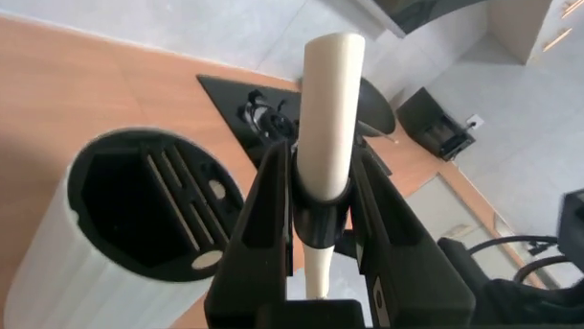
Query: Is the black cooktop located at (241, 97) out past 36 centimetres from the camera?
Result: yes
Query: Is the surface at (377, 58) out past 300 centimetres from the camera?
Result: no
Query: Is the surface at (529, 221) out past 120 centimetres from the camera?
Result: yes
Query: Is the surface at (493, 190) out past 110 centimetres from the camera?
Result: yes
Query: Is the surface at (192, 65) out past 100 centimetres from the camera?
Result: no
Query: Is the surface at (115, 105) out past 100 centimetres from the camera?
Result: no
